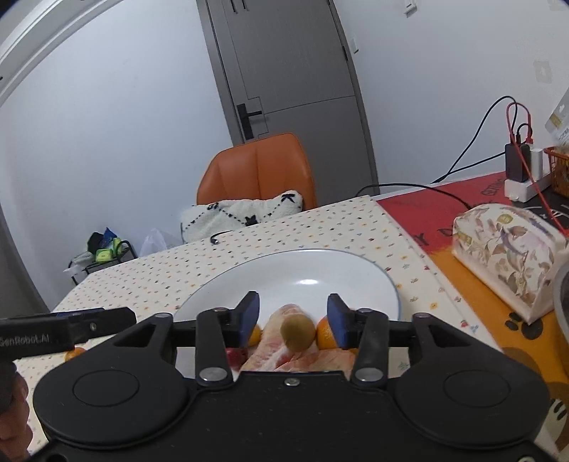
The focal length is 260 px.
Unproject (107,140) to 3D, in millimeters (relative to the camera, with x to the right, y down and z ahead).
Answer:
(-1316, -673, 1470)

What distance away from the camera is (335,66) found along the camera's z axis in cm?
143.8

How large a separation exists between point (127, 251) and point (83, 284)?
141.7 centimetres

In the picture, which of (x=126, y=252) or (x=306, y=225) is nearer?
(x=306, y=225)

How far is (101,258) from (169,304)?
1695mm

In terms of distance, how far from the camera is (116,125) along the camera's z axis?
1444 mm

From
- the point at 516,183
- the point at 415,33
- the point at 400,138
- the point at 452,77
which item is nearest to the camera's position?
the point at 516,183

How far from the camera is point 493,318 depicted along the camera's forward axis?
173mm

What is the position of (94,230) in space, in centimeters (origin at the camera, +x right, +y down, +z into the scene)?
(-158.2, -3.5, 169.6)

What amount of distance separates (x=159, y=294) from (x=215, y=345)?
0.346 meters

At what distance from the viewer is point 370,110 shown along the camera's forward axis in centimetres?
146.4

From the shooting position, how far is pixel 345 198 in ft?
5.816

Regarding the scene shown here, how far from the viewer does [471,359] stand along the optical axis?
0.176ft

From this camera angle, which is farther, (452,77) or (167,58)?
(167,58)

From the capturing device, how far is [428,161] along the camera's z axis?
3.377 ft

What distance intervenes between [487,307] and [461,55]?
805 millimetres

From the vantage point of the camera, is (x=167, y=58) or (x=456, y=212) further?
(x=167, y=58)

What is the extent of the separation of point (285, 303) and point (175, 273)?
246mm

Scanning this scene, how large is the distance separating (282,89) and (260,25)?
486 mm

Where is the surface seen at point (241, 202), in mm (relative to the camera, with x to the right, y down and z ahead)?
(-170, -110, 883)

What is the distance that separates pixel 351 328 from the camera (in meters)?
0.091

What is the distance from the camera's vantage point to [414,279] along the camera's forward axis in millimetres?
247

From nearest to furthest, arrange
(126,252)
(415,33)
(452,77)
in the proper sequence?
1. (452,77)
2. (415,33)
3. (126,252)
